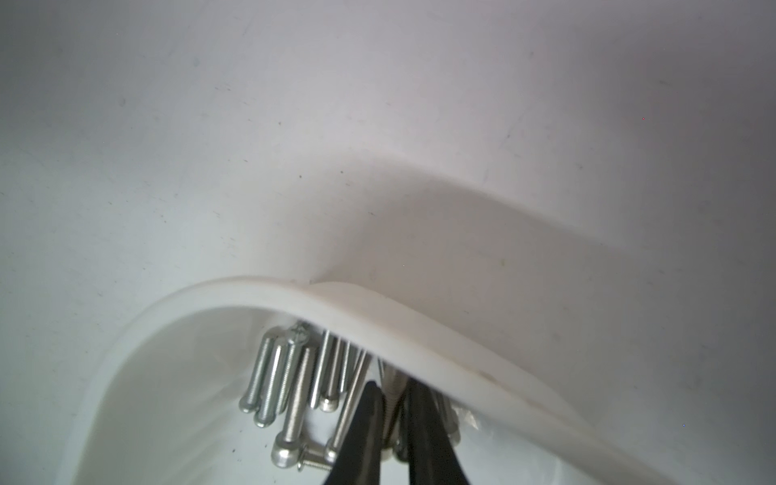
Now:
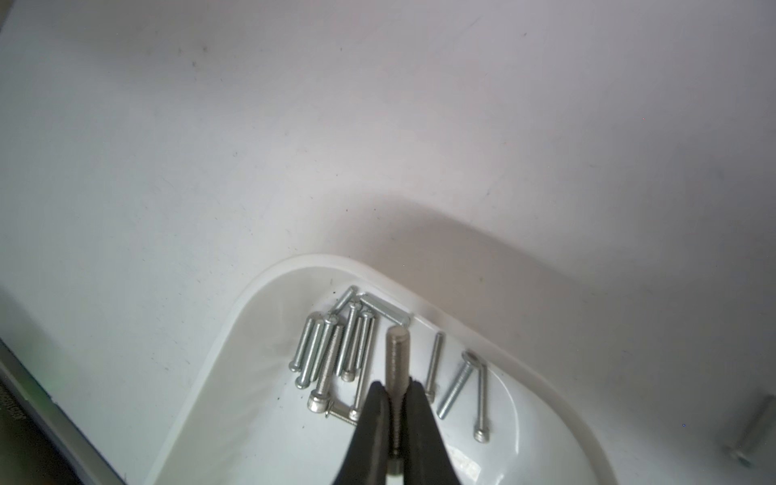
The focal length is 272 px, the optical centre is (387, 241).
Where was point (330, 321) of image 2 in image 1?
[296, 341]
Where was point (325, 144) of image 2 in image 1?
[258, 78]
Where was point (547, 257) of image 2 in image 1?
[596, 226]
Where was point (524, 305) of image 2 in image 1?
[563, 296]
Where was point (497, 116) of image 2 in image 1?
[518, 15]
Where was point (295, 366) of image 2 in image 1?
[249, 404]
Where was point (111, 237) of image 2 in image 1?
out of view
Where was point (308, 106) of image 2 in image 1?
[226, 16]
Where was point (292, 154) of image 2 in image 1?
[209, 96]
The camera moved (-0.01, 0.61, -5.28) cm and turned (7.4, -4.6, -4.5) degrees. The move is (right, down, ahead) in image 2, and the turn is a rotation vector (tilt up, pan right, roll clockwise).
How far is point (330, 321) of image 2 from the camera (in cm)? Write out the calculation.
Same point in image 1: (296, 341)
Lens distortion: small
Corrected for the turn = (296, 341) rotated by (-7.4, 4.6, 4.5) degrees = (306, 373)
Shift in y = 373 - 321 = 52 px
Pixels from centre = 373 - 241 = 132 px
Depth = (focal length * move down - pixels from centre * move ahead) / shift = (272 * 0.61 - 132 * (-5.28)) / 52 = (165.92 - (-696.96)) / 52 = 862.88 / 52 = 16.6 cm
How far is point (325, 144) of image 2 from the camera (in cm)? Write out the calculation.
Same point in image 1: (258, 78)
Lens distortion: small, but non-square pixels can throw off triangulation
Depth: about 18.7 cm
